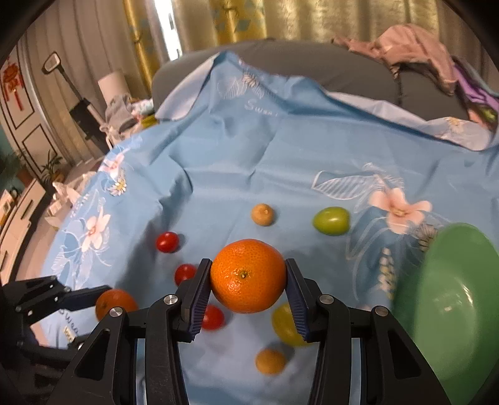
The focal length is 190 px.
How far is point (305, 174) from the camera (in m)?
0.24
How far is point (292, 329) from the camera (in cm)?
13.3
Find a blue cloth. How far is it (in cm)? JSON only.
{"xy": [259, 137], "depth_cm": 32.7}
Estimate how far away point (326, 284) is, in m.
0.18
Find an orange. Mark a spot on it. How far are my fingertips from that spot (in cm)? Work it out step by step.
Where the fingertips would meet: at (250, 266), depth ~ 12.9 cm
Orange: at (248, 270), depth ~ 9.5 cm
Ahead = object depth - fingertip depth = 9.5 - 12.9 = -3.4 cm
Right of the fingertips ~ -0.1 cm
Down from the fingertips ~ -0.7 cm
Total distance = sqrt(ahead**2 + right**2 + down**2) = sqrt((-3.4)**2 + (-0.1)**2 + (-0.7)**2) = 3.5 cm
